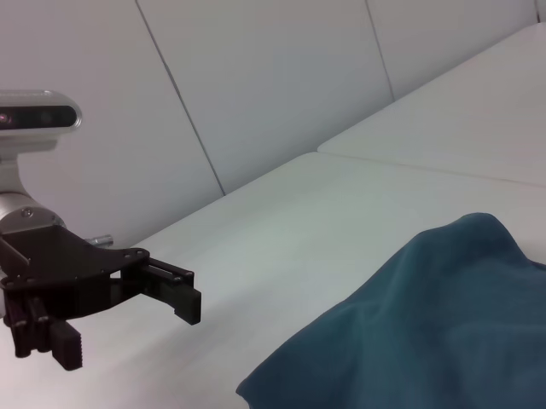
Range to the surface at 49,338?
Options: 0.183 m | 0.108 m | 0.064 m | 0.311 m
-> 0.311 m
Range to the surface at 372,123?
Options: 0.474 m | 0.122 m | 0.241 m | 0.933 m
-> 0.933 m
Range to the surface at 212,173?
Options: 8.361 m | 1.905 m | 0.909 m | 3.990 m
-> 0.909 m
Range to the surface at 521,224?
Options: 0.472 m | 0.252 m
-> 0.472 m
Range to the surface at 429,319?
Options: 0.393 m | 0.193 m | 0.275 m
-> 0.393 m
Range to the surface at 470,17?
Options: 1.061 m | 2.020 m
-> 1.061 m
